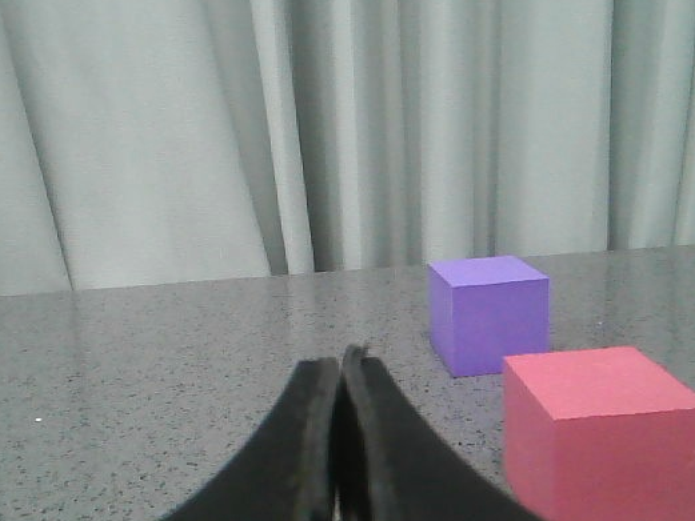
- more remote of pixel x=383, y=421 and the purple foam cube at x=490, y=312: the purple foam cube at x=490, y=312
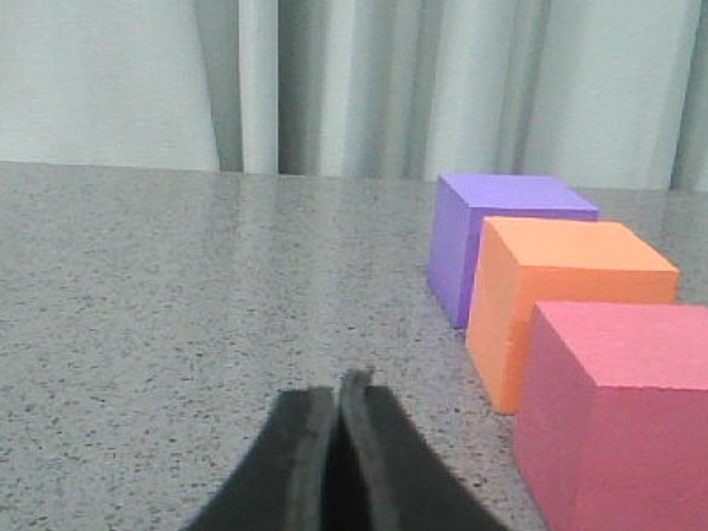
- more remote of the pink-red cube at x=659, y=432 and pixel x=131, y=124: pixel x=131, y=124
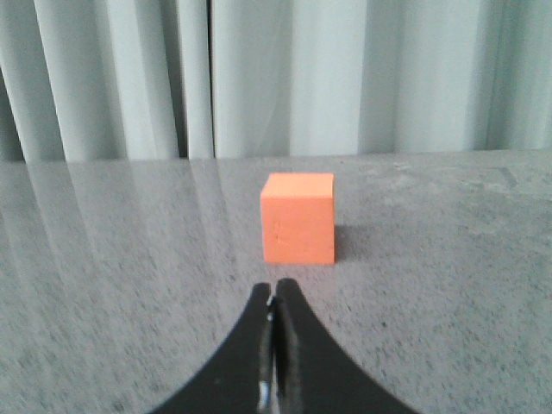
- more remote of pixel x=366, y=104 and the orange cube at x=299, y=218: pixel x=366, y=104
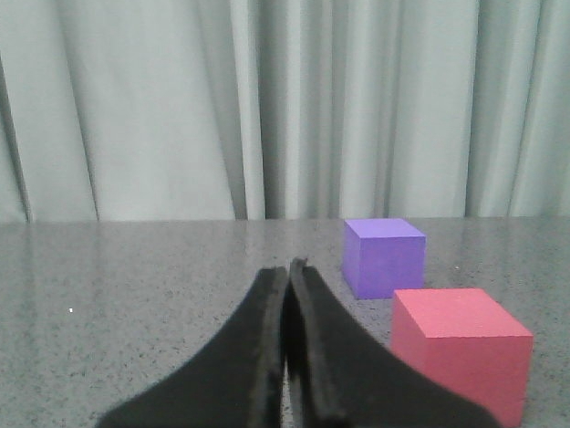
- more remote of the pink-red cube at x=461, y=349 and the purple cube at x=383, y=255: the purple cube
